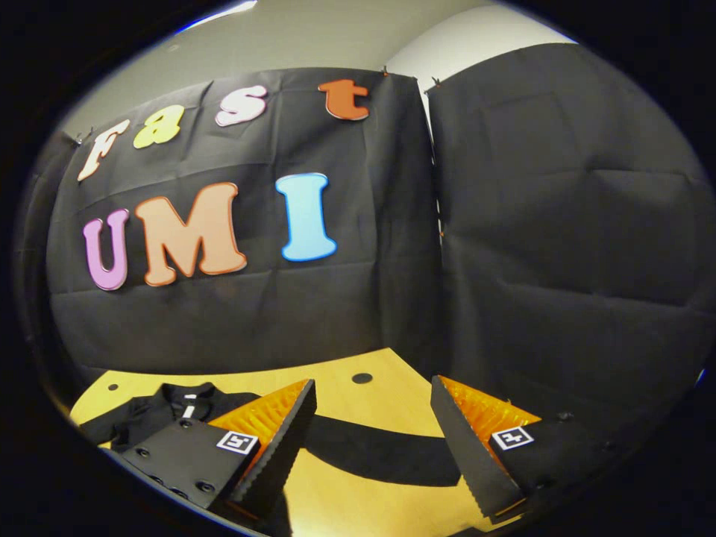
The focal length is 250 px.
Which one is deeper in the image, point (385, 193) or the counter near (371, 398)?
point (385, 193)

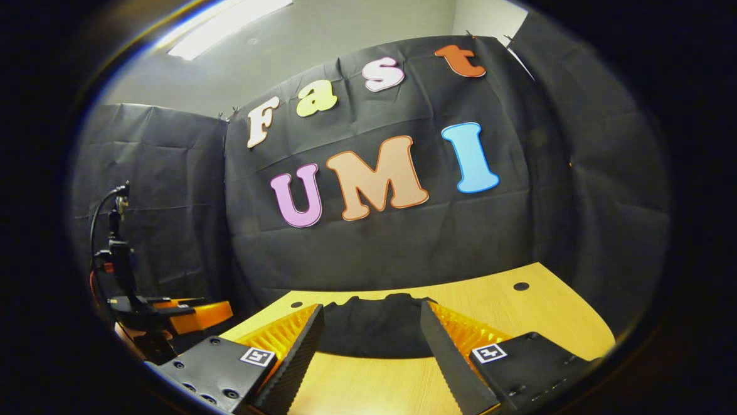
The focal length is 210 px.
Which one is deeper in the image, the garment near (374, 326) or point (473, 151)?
point (473, 151)

